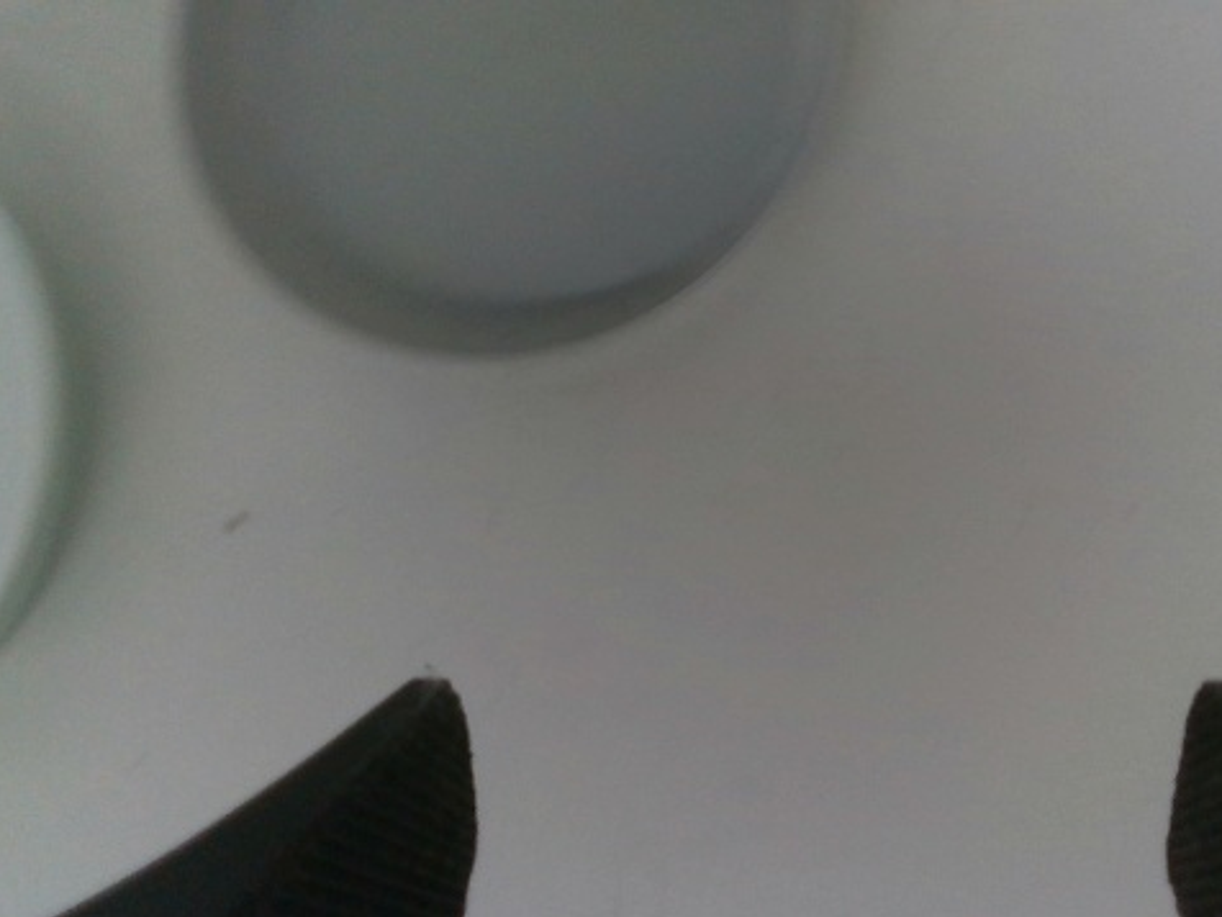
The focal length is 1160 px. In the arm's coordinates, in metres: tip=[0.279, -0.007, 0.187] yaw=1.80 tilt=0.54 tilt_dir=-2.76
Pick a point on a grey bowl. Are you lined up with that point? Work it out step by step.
Grey bowl: pixel (514, 155)
Spot straight below the gripper: (846, 720)
Error right in the picture ~ -0.090 m
Error up in the picture ~ 0.156 m
Picture right, in the arm's axes = (cos(yaw), sin(yaw)) = (cos(1.80), sin(1.80)) = (-0.227, 0.974)
Picture up, in the arm's axes = (-sin(yaw), cos(yaw)) = (-0.974, -0.227)
Move = error right * picture right + error up * picture up = -0.090 * (-0.227, 0.974) + 0.156 * (-0.974, -0.227) = (-0.132, -0.123) m
New position = tip + move = (0.279, -0.007) + (-0.132, -0.123) = (0.147, -0.130) m
Distance to move = sqrt((-0.132)**2 + (-0.123)**2) = 0.180 m
Lined up (within 0.02 m)? 0.180 >= 0.02, so no
